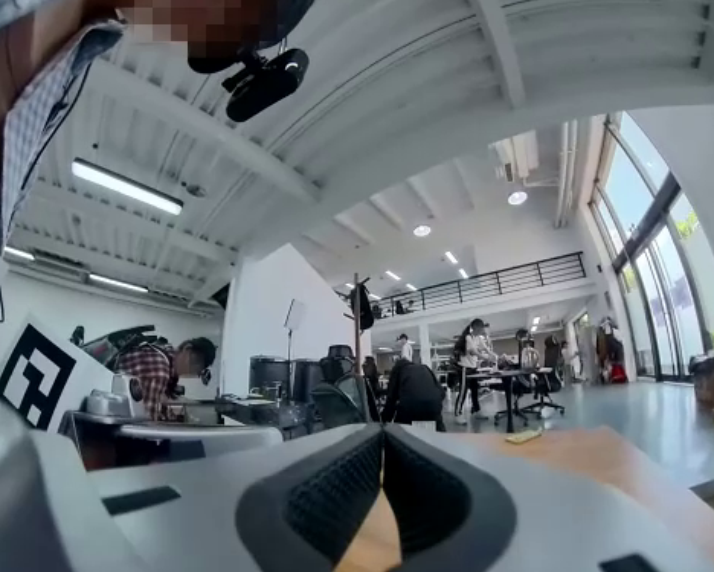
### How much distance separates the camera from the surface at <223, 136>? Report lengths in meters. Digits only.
1.591

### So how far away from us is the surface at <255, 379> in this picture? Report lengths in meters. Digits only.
2.972

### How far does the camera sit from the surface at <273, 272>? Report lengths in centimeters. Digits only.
379.4

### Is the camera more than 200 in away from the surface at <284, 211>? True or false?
False.

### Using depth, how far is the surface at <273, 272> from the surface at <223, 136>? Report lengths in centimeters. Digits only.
242.3

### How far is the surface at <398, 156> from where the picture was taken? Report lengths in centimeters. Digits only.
179.5

